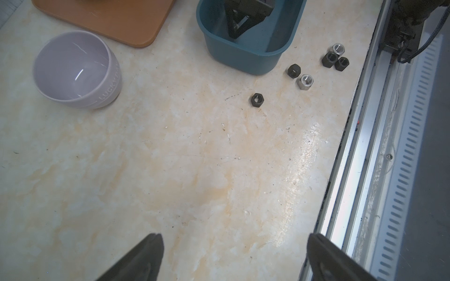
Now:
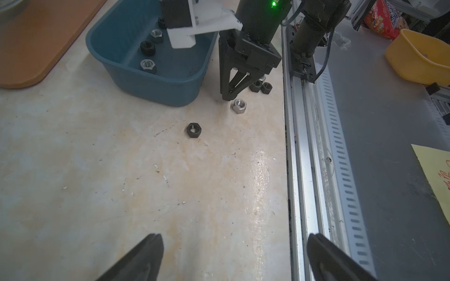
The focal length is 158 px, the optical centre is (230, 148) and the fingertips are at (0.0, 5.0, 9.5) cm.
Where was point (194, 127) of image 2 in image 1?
[258, 97]
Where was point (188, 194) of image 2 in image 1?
[243, 152]
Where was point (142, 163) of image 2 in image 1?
[214, 120]
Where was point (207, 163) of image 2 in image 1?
[263, 132]
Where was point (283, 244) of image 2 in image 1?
[311, 214]
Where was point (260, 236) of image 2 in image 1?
[293, 202]
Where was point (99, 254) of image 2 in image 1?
[183, 175]
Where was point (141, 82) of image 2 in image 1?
[223, 51]
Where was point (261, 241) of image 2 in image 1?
[293, 205]
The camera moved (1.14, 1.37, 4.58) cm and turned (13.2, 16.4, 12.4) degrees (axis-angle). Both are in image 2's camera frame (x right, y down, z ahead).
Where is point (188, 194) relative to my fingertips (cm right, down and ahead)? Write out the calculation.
In image 1: (243, 152)
Lens distortion: small
Corrected for the turn = (243, 152) rotated by (-13.2, -16.4, -12.4) degrees = (202, 192)
Shift in x = 202 - 188 = 14 px
Pixels from centre = 202 - 230 = -28 px
Depth = (focal length × move right - pixels from centre × move ahead) / shift = (158 × 1.14 - (-28) × 4.58) / 14 = (180.12 - (-128.24)) / 14 = 308.36 / 14 = 22.0 cm
Right of the camera ≈ -5.9 cm
Down from the camera ≈ 6.0 cm
From the fingertips = (right, down, depth) - fingertips = (-5.9, 6.0, 22.0) - (0.0, 5.0, 9.5) = (-5.9, 1.0, 12.5) cm
Between the fingers? no
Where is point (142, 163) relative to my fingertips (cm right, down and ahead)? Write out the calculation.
In image 1: (214, 120)
Lens distortion: small
Corrected for the turn = (214, 120) rotated by (-13.2, -16.4, -12.4) degrees = (164, 165)
Shift in x = 164 - 142 = 22 px
Pixels from centre = 164 - 230 = -66 px
Depth = (focal length × move right - pixels from centre × move ahead) / shift = (158 × 1.14 - (-66) × 4.58) / 22 = (180.12 - (-302.28)) / 22 = 482.4 / 22 = 21.9 cm
Right of the camera ≈ -12.2 cm
Down from the camera ≈ 1.9 cm
From the fingertips = (right, down, depth) - fingertips = (-12.2, 1.9, 21.9) - (0.0, 5.0, 9.5) = (-12.2, -3.1, 12.4) cm
Between the fingers? no
